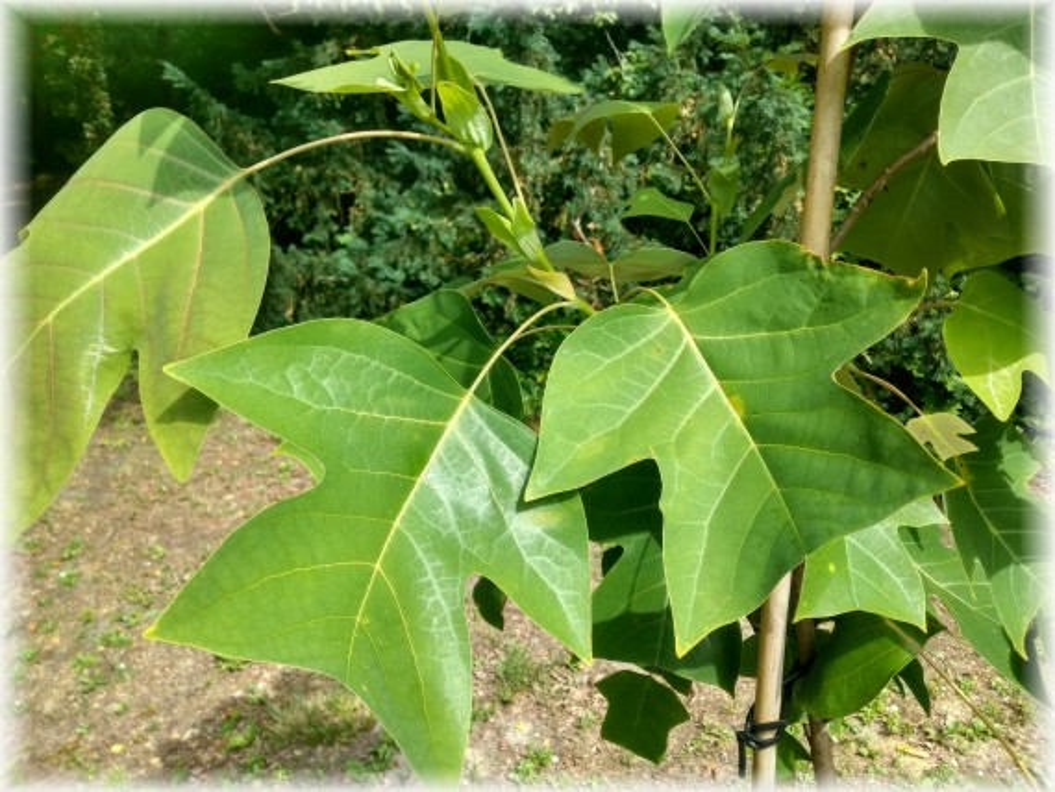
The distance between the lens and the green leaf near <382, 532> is 45.8 centimeters.
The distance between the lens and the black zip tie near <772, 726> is 53.5 centimeters.
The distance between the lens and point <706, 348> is 46.7 centimeters.
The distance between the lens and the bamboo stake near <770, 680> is 52.8 centimeters.
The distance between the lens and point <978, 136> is 44.8 centimeters.
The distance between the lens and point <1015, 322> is 50.8 centimeters.
